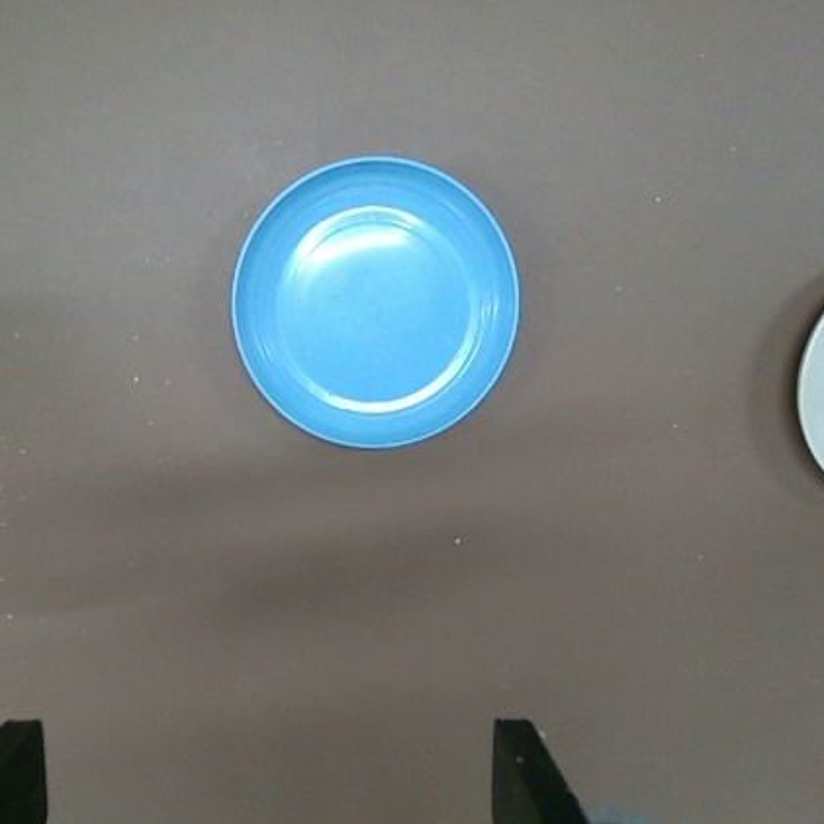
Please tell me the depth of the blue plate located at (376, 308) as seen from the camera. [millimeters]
537 mm.
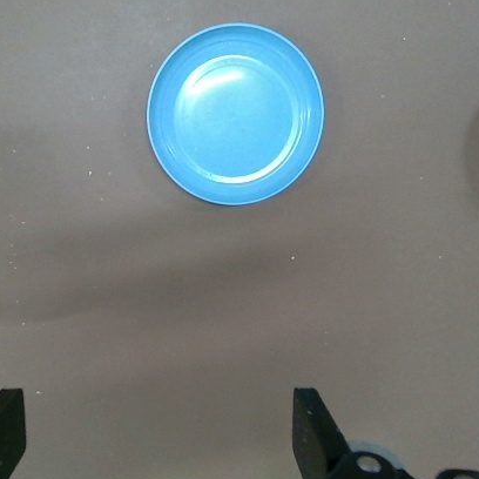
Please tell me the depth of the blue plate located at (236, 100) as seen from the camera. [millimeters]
516 mm.
